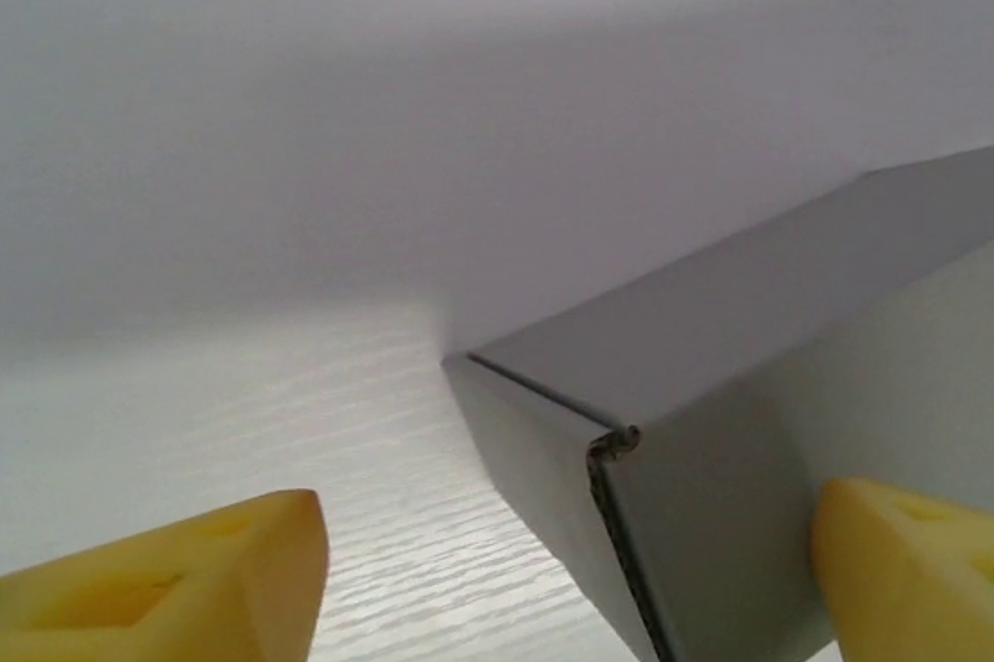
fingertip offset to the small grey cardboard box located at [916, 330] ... right 2 inches / up 1 inch / forward 1 inch
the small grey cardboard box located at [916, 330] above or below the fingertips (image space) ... above
